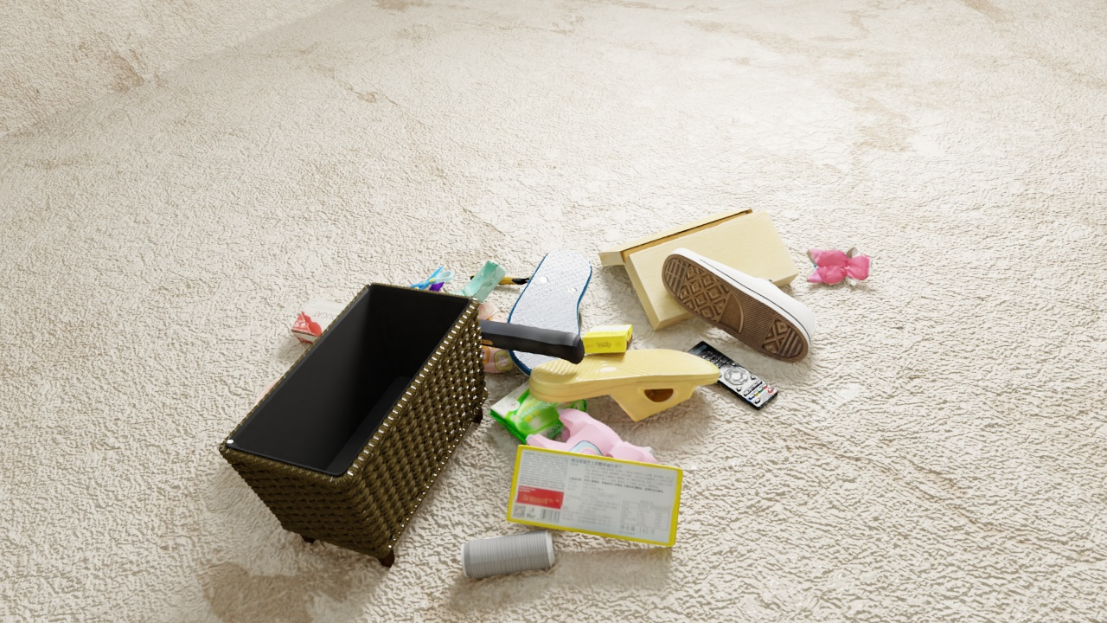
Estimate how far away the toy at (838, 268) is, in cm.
127.5
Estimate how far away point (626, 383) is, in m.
1.058
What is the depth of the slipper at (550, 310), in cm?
123.3
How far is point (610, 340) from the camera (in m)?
1.155
